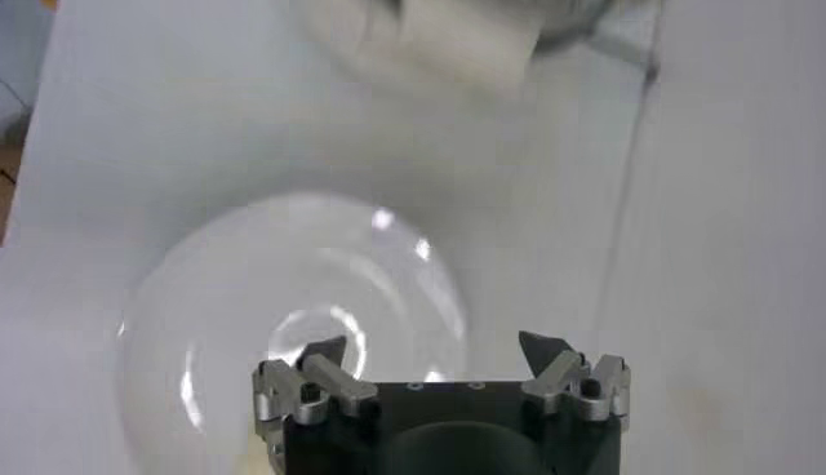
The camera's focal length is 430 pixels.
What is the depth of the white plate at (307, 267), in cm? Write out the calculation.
Actual size ≈ 29.6 cm
Edge pixels: (120, 389), (436, 255)
Apparent size = sqrt((436 - 120)^2 + (389 - 255)^2) = 343 px
Depth = focal length * actual size / apparent size = 430 * 29.6 / 343 = 37.1 cm
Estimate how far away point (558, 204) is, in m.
0.502
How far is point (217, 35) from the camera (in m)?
0.362
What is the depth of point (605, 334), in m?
0.529
